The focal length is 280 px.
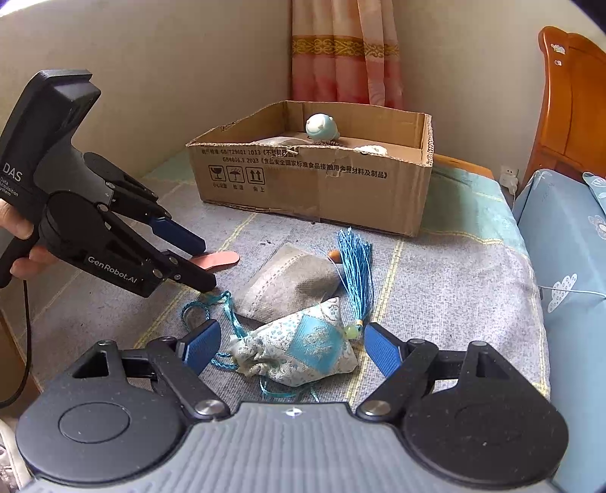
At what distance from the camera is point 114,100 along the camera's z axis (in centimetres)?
32.0

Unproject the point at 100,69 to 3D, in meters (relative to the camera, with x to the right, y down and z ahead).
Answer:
(-0.289, -0.285, 0.270)

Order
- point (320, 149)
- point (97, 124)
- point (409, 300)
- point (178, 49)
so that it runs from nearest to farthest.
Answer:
point (409, 300) → point (320, 149) → point (97, 124) → point (178, 49)

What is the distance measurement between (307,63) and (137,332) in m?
0.84

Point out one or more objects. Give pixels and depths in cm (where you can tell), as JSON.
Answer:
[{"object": "wooden headboard", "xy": [571, 102]}, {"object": "pink curtain", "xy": [344, 52], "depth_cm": 64.1}]

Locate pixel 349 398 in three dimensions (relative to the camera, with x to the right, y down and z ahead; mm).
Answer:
(32, 81, 149)

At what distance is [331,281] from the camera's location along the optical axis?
20.4 cm

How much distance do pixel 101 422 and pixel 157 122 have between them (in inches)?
19.91

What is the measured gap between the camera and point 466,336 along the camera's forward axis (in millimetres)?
169

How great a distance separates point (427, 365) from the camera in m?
0.07

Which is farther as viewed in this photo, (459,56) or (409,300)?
(459,56)

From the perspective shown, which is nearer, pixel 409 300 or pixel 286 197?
pixel 409 300

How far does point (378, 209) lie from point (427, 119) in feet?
0.72

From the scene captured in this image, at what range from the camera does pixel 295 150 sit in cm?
23.3

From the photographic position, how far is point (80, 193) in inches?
5.40

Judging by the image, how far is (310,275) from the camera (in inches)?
7.85

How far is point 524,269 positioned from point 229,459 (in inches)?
11.20

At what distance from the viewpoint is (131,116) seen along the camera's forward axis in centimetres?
36.1
